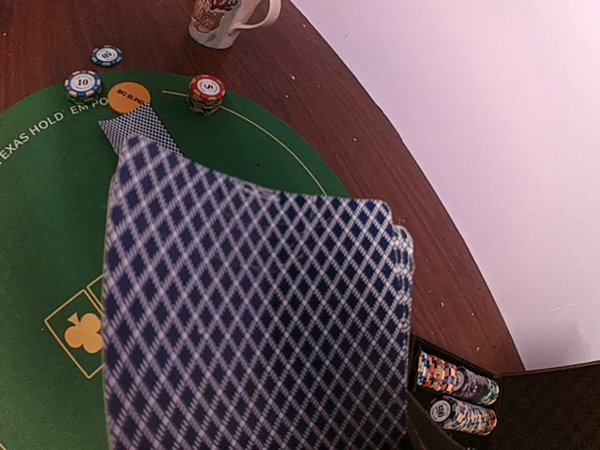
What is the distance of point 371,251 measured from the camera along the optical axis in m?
0.068

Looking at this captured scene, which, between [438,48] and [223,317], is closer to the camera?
[223,317]

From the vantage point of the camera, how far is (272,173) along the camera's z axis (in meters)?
0.353

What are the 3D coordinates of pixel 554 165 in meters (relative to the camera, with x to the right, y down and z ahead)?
(0.393, -0.089, 0.388)

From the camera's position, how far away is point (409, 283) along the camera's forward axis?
0.229 feet

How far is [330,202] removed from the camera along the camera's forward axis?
0.222 feet

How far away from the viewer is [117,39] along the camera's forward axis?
0.317 meters

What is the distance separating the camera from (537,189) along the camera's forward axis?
42.0 centimetres

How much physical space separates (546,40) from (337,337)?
1.765 ft

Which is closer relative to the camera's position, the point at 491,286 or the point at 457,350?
the point at 457,350

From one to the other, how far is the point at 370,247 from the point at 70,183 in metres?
0.274

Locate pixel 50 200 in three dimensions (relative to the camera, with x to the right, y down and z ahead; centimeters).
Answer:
(-21.7, -1.9, 21.1)

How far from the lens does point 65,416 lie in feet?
0.502

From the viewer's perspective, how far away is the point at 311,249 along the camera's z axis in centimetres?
6.4

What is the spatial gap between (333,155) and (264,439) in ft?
1.331

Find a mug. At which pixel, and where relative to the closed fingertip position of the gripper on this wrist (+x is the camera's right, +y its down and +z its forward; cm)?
(220, 20), offset (-11.4, -32.5, 26.5)

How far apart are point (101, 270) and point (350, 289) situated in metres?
0.231

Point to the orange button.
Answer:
(128, 97)

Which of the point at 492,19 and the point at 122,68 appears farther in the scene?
the point at 492,19
